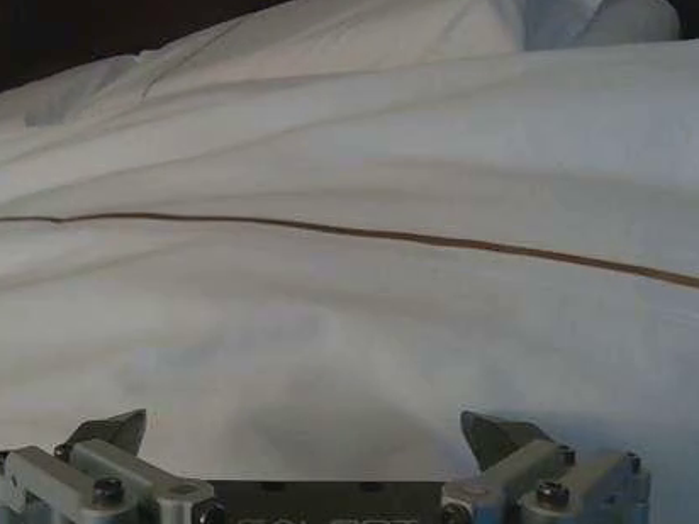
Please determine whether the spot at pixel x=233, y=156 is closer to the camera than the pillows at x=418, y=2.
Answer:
yes
